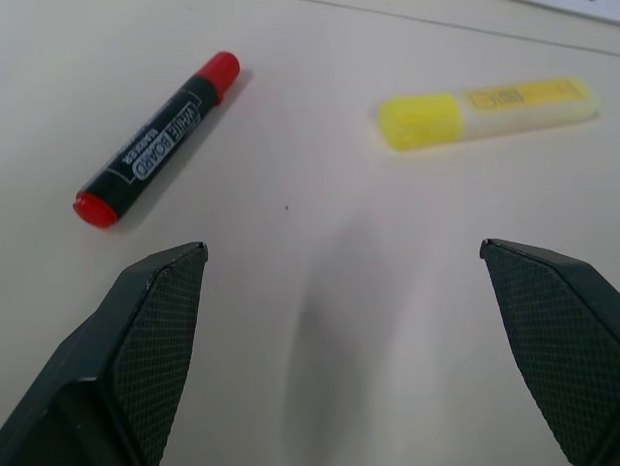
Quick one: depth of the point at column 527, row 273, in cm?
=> 8.2
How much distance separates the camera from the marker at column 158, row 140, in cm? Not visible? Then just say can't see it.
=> 17.3
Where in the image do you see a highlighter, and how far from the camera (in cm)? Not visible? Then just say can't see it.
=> column 487, row 111, 19.6 centimeters
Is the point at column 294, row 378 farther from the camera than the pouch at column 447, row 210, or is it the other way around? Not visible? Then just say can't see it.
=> can't see it
